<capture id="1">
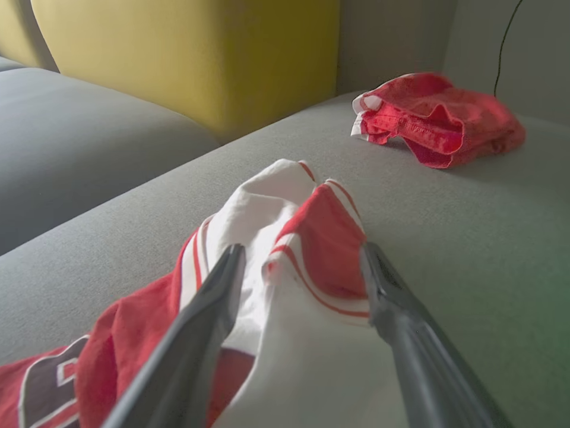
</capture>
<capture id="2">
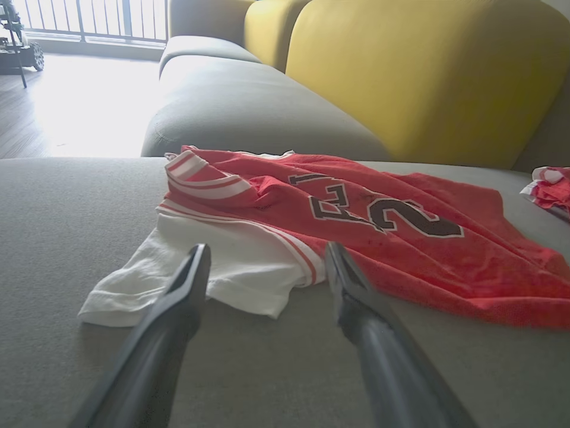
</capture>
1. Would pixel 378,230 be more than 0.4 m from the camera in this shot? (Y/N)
N
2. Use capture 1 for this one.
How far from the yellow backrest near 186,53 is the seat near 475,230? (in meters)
~0.566 m
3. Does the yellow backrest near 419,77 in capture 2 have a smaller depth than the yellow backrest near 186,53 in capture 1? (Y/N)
N
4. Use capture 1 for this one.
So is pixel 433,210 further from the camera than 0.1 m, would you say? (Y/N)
Y
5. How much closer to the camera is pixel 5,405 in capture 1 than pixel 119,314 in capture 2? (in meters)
0.042 m
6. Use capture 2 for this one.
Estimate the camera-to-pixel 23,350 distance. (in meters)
~0.151 m
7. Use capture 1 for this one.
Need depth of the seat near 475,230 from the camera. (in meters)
~0.222 m
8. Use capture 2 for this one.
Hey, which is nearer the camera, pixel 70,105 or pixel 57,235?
pixel 57,235
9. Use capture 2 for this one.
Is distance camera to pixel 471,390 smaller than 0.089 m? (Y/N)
N
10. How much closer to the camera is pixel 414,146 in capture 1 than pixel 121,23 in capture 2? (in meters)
2.556 m
